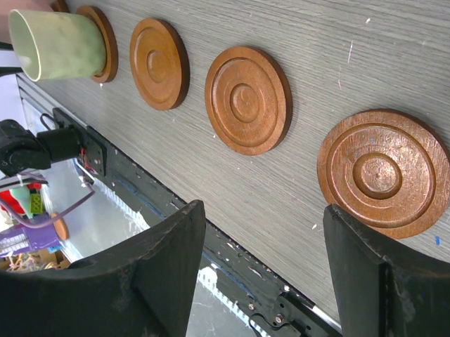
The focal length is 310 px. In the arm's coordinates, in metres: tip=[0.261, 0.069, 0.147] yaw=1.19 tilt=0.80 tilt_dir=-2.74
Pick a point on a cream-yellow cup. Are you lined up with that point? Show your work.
Cream-yellow cup: pixel (57, 40)
Spot straight below the gripper: (360, 151)
Offset right in the picture ~ -0.387 m
Offset up in the picture ~ 0.098 m
Picture right, in the arm's axes = (cos(yaw), sin(yaw)) = (cos(1.19), sin(1.19)) = (0.372, 0.928)
Picture up, in the arm's axes = (-sin(yaw), cos(yaw)) = (-0.928, 0.372)
Move = offset right * picture right + offset up * picture up = -0.387 * (0.372, 0.928) + 0.098 * (-0.928, 0.372) = (-0.235, -0.323) m
Goal = tip + move = (0.261, 0.069) + (-0.235, -0.323) = (0.026, -0.254) m
Length of the move = sqrt((-0.235)**2 + (-0.323)**2) = 0.399 m
Lined up (within 0.02 m)? 0.399 >= 0.02, so no
